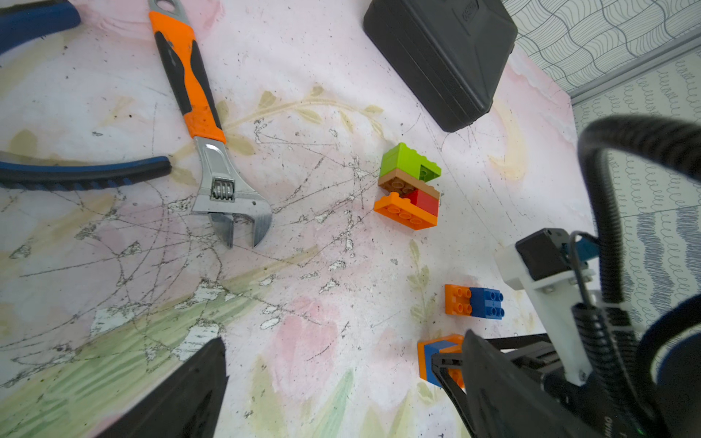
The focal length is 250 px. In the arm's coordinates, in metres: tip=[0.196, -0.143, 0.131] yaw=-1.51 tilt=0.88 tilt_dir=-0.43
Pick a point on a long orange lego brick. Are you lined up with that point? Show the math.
Long orange lego brick: pixel (395, 207)
Where the gripper would land if it went straight down: (270, 320)
Error right in the image: about 0.111 m
Error up in the image: about 0.096 m
Image right, in the arm's axes = (cos(yaw), sin(yaw)) = (cos(-1.51), sin(-1.51)) = (0.061, -0.998)
Image up, in the arm's axes = (-sin(yaw), cos(yaw)) = (0.998, 0.061)
Move = error right * image right + error up * image up = 0.111 * (0.061, -0.998) + 0.096 * (0.998, 0.061) = (0.103, -0.105) m
Target = tip + move = (0.196, -0.143) + (0.103, -0.105) = (0.299, -0.248) m
Length of the move = sqrt(0.103^2 + (-0.105)^2) = 0.147 m
Lined up (within 0.02 m)? 0.147 >= 0.02, so no
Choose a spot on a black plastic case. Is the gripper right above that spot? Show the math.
Black plastic case: pixel (444, 41)
Where the gripper would land if it went straight down: (270, 320)
Error right in the image: about 0.157 m
Error up in the image: about 0.276 m
Image right, in the arm's axes = (cos(yaw), sin(yaw)) = (cos(-1.51), sin(-1.51)) = (0.061, -0.998)
Image up, in the arm's axes = (-sin(yaw), cos(yaw)) = (0.998, 0.061)
Move = error right * image right + error up * image up = 0.157 * (0.061, -0.998) + 0.276 * (0.998, 0.061) = (0.285, -0.140) m
Target = tip + move = (0.196, -0.143) + (0.285, -0.140) = (0.481, -0.283) m
Length of the move = sqrt(0.285^2 + (-0.140)^2) = 0.318 m
Lined up (within 0.02 m)? 0.318 >= 0.02, so no
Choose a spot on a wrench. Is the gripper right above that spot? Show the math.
Wrench: pixel (227, 198)
Where the gripper would land if it went straight down: (270, 320)
Error right in the image: about -0.041 m
Error up in the image: about 0.085 m
Image right, in the arm's axes = (cos(yaw), sin(yaw)) = (cos(-1.51), sin(-1.51)) = (0.061, -0.998)
Image up, in the arm's axes = (-sin(yaw), cos(yaw)) = (0.998, 0.061)
Move = error right * image right + error up * image up = -0.041 * (0.061, -0.998) + 0.085 * (0.998, 0.061) = (0.082, 0.046) m
Target = tip + move = (0.196, -0.143) + (0.082, 0.046) = (0.278, -0.097) m
Length of the move = sqrt(0.082^2 + 0.046^2) = 0.094 m
Lined up (within 0.02 m)? 0.094 >= 0.02, so no
